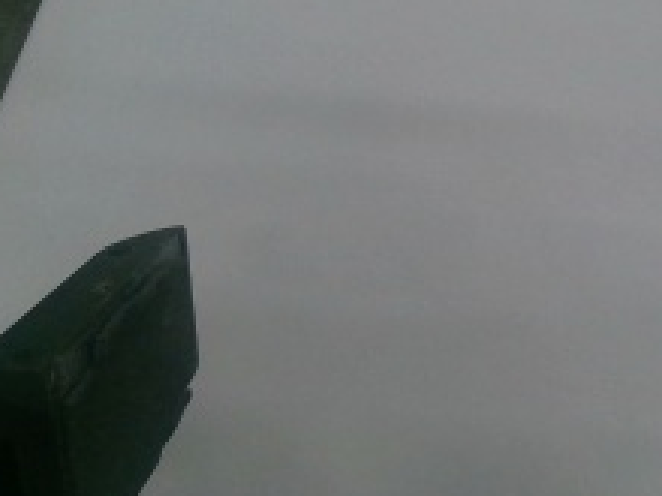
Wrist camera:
Operator: Please tell me the depth of pixel [540, 260] as seen from the camera. (in inches) Tell me briefly.
Robot: Estimated at 5.9 inches.
Operator: Depth to pixel [127, 70], please. (in inches) Tell me briefly.
Robot: 6.9 inches, roughly.
Operator: Is it pixel [510, 241] or pixel [555, 25] that's farther from the camera? Answer in a sentence.
Robot: Pixel [555, 25] is further.
Operator: distance between pixel [82, 40] and pixel [127, 70] in inches? Tell me briefly.
Robot: Estimated: 0.6 inches.
